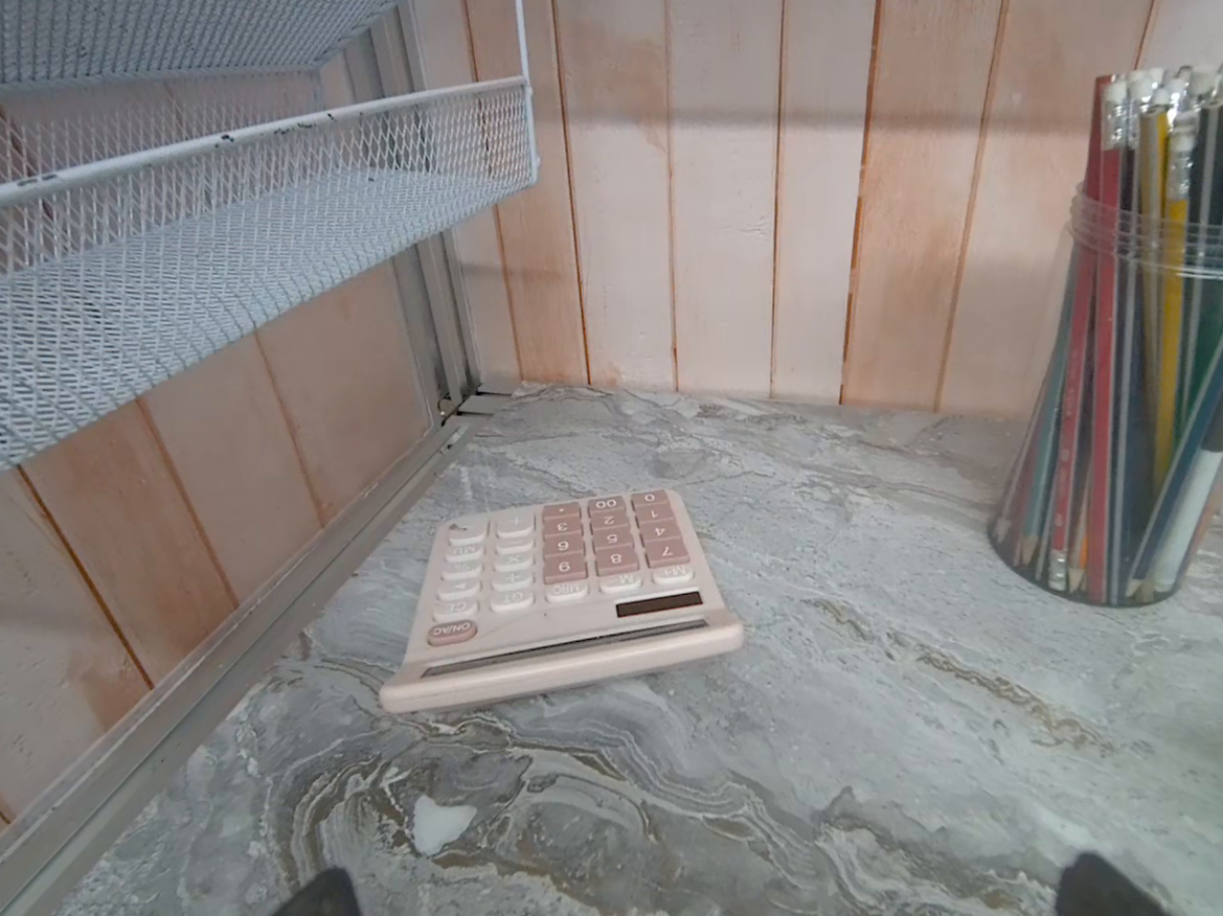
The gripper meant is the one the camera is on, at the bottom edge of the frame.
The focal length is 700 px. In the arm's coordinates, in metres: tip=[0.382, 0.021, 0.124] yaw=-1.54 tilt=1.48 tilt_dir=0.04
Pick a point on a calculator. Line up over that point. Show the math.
Calculator: at (564, 591)
Going straight down, the gripper lands: below the picture
Error right in the picture: about -0.061 m
Error up in the picture: about 0.175 m
Picture right, in the arm's axes = (cos(yaw), sin(yaw)) = (cos(-1.54), sin(-1.54)) = (0.031, -1.000)
Picture up, in the arm's axes = (-sin(yaw), cos(yaw)) = (1.000, 0.031)
Move = error right * picture right + error up * picture up = -0.061 * (0.031, -1.000) + 0.175 * (1.000, 0.031) = (0.173, 0.066) m
New position = tip + move = (0.382, 0.021) + (0.173, 0.066) = (0.555, 0.087) m
Length of the move = sqrt(0.173^2 + 0.066^2) = 0.185 m
Lined up before moving (within 0.02 m)? 0.185 >= 0.02, so no
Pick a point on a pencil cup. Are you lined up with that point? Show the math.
Pencil cup: at (1178, 299)
Going straight down, the gripper lands: below the picture
Error right in the picture: about 0.166 m
Error up in the picture: about 0.186 m
Picture right, in the arm's axes = (cos(yaw), sin(yaw)) = (cos(-1.54), sin(-1.54)) = (0.031, -1.000)
Picture up, in the arm's axes = (-sin(yaw), cos(yaw)) = (1.000, 0.031)
Move = error right * picture right + error up * picture up = 0.166 * (0.031, -1.000) + 0.186 * (1.000, 0.031) = (0.191, -0.160) m
New position = tip + move = (0.382, 0.021) + (0.191, -0.160) = (0.573, -0.139) m
Length of the move = sqrt(0.191^2 + (-0.160)^2) = 0.249 m
Lined up (within 0.02 m)? 0.249 >= 0.02, so no
